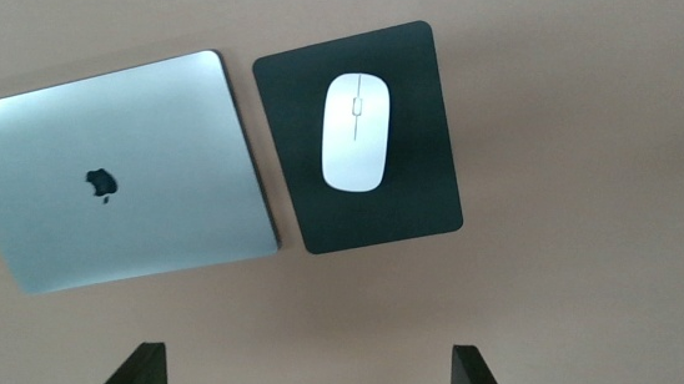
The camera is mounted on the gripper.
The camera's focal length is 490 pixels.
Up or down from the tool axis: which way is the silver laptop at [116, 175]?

up

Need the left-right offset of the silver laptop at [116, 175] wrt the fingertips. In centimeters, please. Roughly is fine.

left: 21

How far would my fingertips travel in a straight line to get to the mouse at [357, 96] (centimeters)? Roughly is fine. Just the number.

29

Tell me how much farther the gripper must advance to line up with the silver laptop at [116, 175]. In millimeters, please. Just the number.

315

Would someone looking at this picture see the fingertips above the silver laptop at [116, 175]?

no

